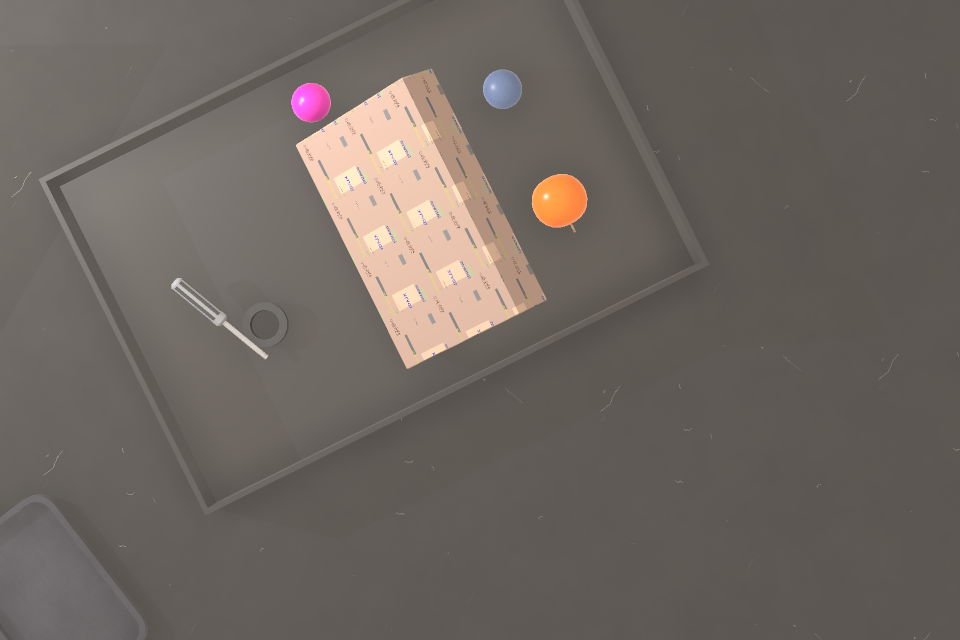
> How far away from the viewer does the screwdriver at column 209, row 310 sit? A rough figure will do. Spell it out.
Two hundred eighteen centimetres
> From the camera, how far is the box at column 420, row 218? A rough figure will do. Spell it out.
Two hundred eleven centimetres
> How far off is the ball at column 502, row 89 from whoever took this picture? A rough figure will do. Spell it out.
Two hundred eighteen centimetres
